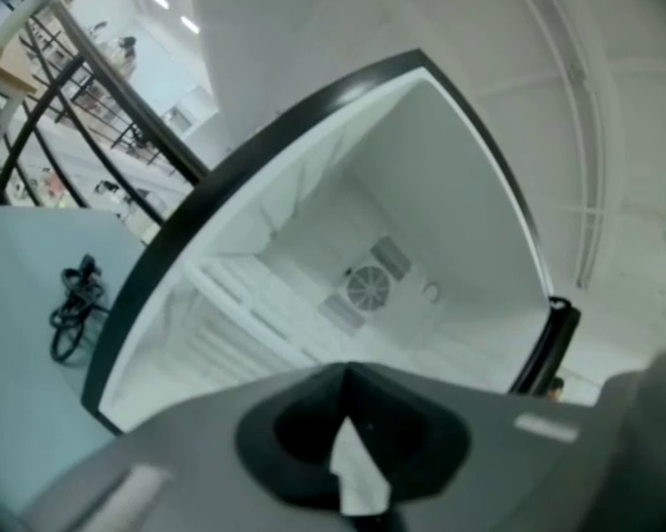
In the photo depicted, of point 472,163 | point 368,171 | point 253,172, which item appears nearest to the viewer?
point 253,172

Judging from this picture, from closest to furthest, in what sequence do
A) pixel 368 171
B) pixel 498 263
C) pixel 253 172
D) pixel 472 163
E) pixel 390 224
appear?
1. pixel 253 172
2. pixel 472 163
3. pixel 498 263
4. pixel 368 171
5. pixel 390 224

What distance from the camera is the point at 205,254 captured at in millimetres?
107

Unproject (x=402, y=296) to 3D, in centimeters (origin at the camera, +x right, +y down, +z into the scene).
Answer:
(13.2, 5.9, 35.4)

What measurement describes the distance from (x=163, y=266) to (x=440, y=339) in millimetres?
409

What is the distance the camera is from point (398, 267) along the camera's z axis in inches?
13.68

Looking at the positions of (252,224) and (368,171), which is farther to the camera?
(368,171)

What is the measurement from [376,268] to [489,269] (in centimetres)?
18.5

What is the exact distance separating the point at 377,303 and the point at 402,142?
0.258 meters

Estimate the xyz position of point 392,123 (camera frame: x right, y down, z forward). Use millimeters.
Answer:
(64, -159, 181)

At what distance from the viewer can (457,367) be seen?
261 mm

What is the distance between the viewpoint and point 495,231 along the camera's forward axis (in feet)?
0.629

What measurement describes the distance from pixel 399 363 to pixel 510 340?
0.211 metres

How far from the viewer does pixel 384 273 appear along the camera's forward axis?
0.341m

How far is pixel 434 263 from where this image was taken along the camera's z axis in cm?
34.1

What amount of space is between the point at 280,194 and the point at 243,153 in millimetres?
44

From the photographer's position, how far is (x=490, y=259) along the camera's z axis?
22.8 centimetres

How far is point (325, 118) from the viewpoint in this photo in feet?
0.340

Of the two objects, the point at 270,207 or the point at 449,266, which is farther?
the point at 449,266

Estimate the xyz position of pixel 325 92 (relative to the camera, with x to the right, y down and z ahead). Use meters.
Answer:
(-0.006, -0.113, 0.101)

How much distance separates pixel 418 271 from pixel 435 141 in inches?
9.72

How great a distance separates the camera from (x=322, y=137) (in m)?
0.106

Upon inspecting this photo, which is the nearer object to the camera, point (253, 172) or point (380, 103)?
point (253, 172)
